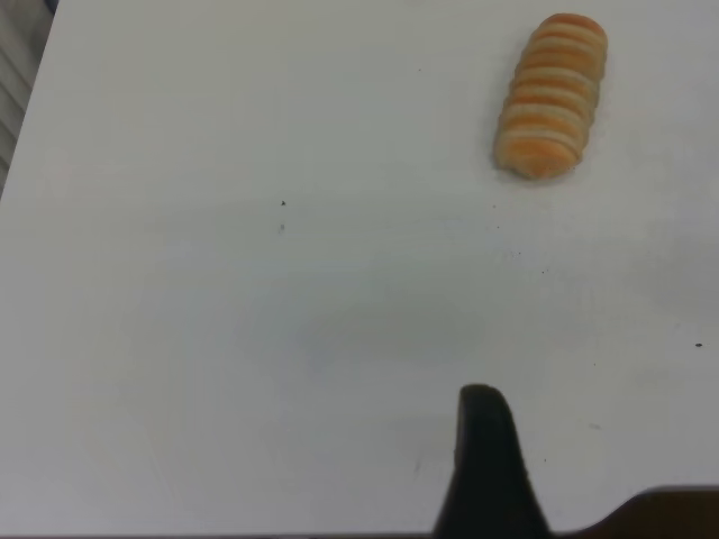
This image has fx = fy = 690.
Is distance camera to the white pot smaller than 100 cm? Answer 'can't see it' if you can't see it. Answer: can't see it
Point to the long bread. Answer 'can't see it' if you can't see it. Answer: (551,94)
